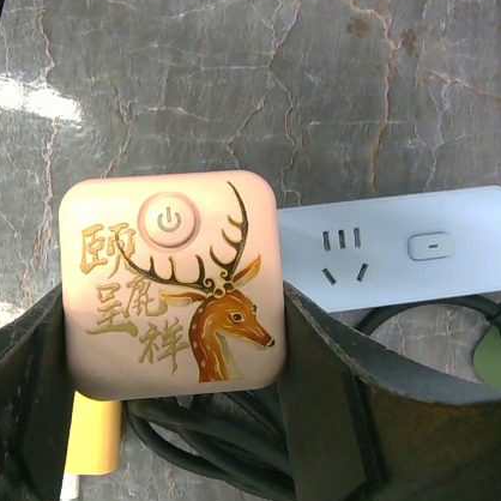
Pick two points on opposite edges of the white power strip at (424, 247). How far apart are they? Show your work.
Actual size: about 4.2 cm
Opposite edges: (419, 195), (430, 298)
Size in the image = sqrt((430 - 419)^2 + (298 - 195)^2) = 104 px
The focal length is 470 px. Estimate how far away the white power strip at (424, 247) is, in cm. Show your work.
Distance from the camera = focal length * actual size / size in the image = 470 * 4.2 / 104 = 19.0 cm
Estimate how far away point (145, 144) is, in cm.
21.2
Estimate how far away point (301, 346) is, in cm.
11.6
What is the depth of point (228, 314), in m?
0.119
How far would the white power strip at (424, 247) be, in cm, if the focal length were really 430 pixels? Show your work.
Distance from the camera = focal length * actual size / size in the image = 430 * 4.2 / 104 = 17.4 cm
